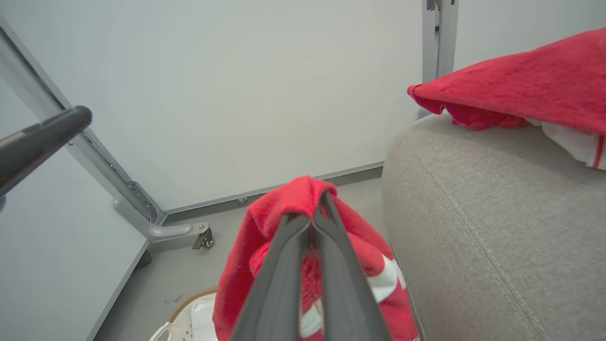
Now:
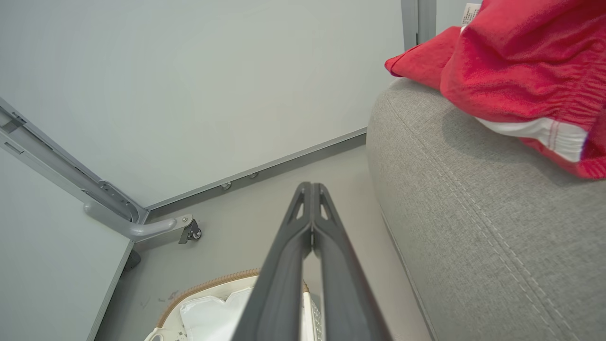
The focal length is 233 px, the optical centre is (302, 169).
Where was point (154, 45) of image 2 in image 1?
[206, 69]
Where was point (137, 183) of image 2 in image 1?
[162, 187]
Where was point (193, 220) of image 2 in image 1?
[208, 229]
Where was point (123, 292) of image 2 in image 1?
[130, 289]
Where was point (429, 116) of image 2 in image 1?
[441, 156]
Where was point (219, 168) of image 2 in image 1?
[239, 183]
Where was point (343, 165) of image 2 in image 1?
[356, 194]
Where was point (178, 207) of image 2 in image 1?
[193, 215]
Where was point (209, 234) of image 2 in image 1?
[221, 244]
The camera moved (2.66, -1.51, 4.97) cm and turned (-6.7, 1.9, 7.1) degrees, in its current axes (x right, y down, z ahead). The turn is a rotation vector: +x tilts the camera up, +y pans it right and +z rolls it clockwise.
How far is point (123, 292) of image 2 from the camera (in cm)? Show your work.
Match in image 1: (130, 289)
Lens distortion: too large to triangulate
Depth ~ 68.6 cm
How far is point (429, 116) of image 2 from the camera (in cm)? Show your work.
Match in image 1: (441, 156)
Lens distortion: small
Without the rotation = (441, 156) rotated by (6.7, -1.9, -7.1) degrees = (429, 112)
Shift in y = 112 - 116 = -4 px, too small to triangulate
Depth ~ 25.6 cm
